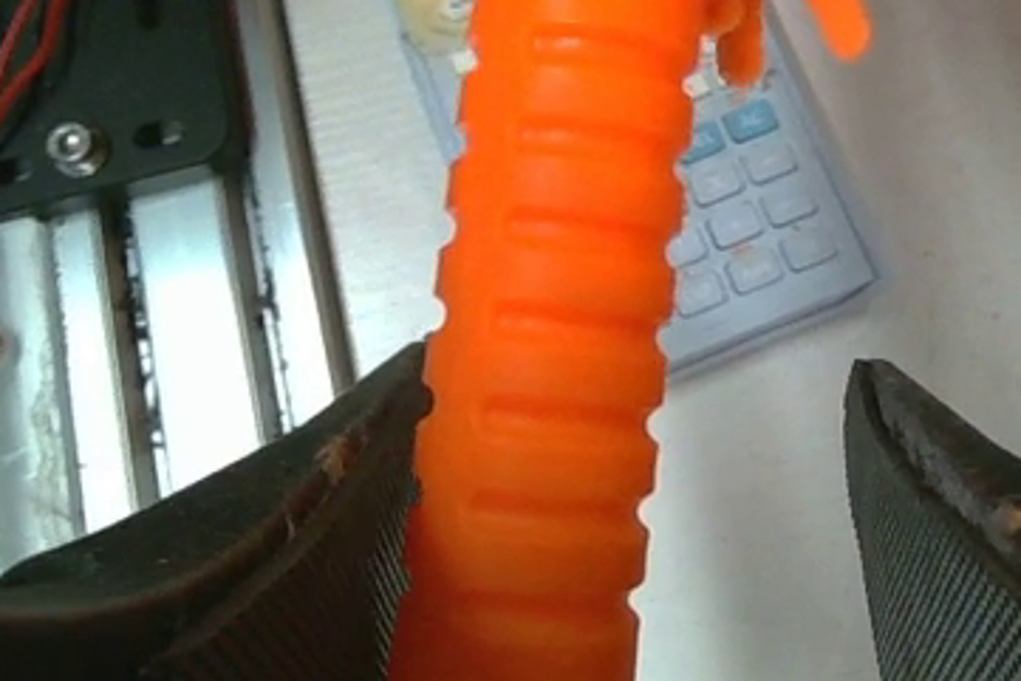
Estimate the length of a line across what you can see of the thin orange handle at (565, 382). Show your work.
Physical size ≈ 2.4 cm
Edge pixels: (429, 369), (660, 392)
Size in the image = √((660 − 429)² + (392 − 369)²) = 232 px
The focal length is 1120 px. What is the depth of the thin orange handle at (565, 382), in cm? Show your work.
Distance from the camera = focal length × physical size / size in the image = 1120 × 2.4 / 232 = 11.6 cm
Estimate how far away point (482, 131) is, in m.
0.115
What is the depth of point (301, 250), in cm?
26.0
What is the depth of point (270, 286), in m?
0.261
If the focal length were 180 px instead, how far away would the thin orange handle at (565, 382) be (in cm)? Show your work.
Distance from the camera = focal length × physical size / size in the image = 180 × 2.4 / 232 = 1.9 cm
